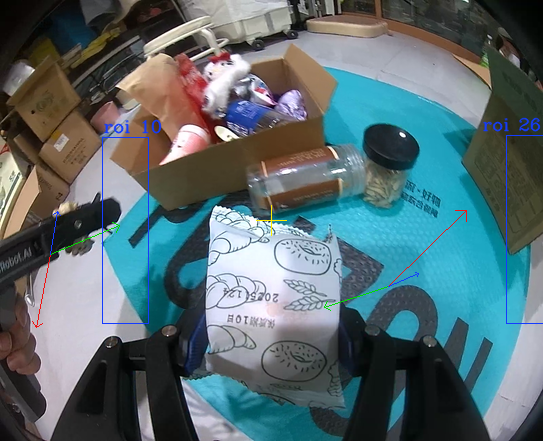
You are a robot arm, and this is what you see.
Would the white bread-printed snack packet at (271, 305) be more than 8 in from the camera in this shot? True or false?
False
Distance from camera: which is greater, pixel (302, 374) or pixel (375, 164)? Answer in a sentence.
Of pixel (302, 374) and pixel (375, 164), the one farther from the camera is pixel (375, 164).
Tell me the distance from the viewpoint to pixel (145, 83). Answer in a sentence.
The camera is separated from pixel (145, 83) by 7.5 in.
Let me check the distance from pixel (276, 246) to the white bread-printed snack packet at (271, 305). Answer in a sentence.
The distance of pixel (276, 246) from the white bread-printed snack packet at (271, 305) is about 1.1 in.
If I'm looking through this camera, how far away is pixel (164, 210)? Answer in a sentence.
Pixel (164, 210) appears at a camera distance of 10.0 in.
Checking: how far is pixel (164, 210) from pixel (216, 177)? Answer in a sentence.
The direct distance between pixel (164, 210) and pixel (216, 177) works out to 3.8 in.
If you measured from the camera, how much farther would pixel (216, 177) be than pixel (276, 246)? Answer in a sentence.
From the camera, pixel (216, 177) is more distant than pixel (276, 246) by 4.5 in.
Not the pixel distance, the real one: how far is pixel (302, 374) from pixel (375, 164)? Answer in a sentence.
The distance from pixel (302, 374) to pixel (375, 164) is 6.4 in.
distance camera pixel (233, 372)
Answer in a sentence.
Seen from the camera, pixel (233, 372) lies at a depth of 3.0 in.
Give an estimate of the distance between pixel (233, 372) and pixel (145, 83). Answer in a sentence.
The segment joining pixel (233, 372) and pixel (145, 83) has a length of 12.7 in.
